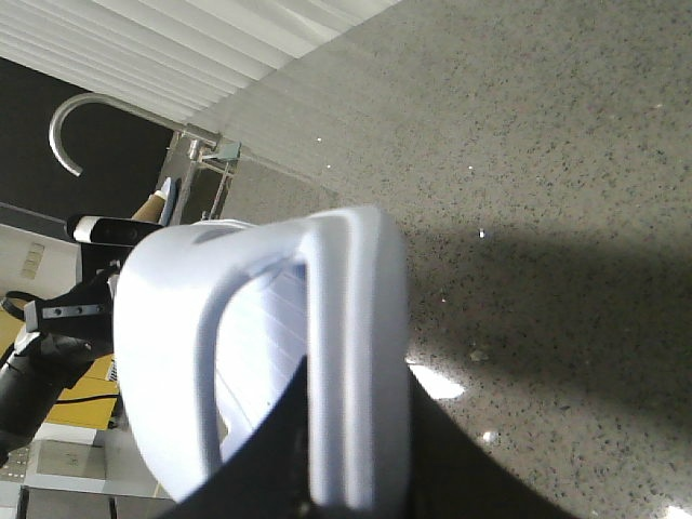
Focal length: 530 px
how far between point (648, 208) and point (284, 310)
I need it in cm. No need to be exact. 25 centimetres
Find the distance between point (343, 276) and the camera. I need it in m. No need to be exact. 0.09 metres
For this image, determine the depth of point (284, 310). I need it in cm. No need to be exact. 17 centimetres
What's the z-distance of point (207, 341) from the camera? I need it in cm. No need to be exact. 13 centimetres
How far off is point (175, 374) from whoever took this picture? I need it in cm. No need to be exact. 14 centimetres
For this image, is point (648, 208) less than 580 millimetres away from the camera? yes
